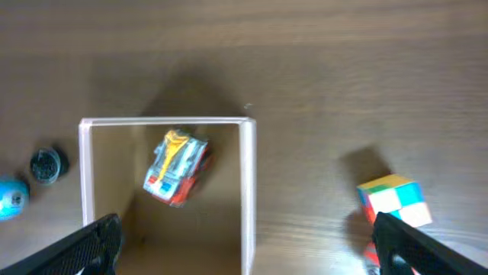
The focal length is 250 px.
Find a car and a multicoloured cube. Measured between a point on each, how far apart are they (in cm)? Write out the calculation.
Car: at (184, 155), depth ≈ 29.4 cm
Multicoloured cube: at (390, 195), depth ≈ 27.9 cm
Gap in the image plane ≈ 24.1 cm
Depth gap = 29.4 − 27.9 = 1.5 cm
Straight-line distance = √(gap in the image plane² + depth gap²) = √(24.1² + 1.5²) = 24.1 cm
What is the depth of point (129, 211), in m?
0.36
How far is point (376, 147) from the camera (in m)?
0.33
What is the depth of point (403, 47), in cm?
31.7
